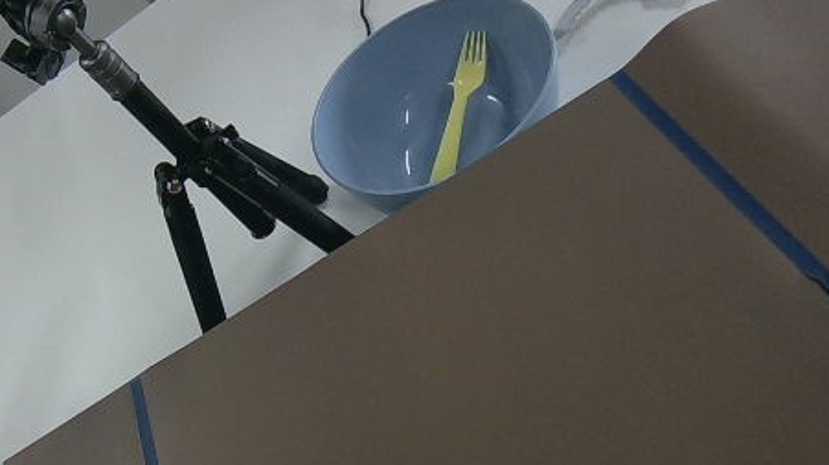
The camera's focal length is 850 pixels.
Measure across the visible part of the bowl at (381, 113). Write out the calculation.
Real size ~ 19.4 cm
Edge pixels: (319, 162), (545, 21)
Size in the image = sqrt((545 - 319)**2 + (162 - 21)**2) = 266 px
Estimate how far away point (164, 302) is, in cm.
82.5
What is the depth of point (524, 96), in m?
0.660
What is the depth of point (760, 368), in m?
0.420
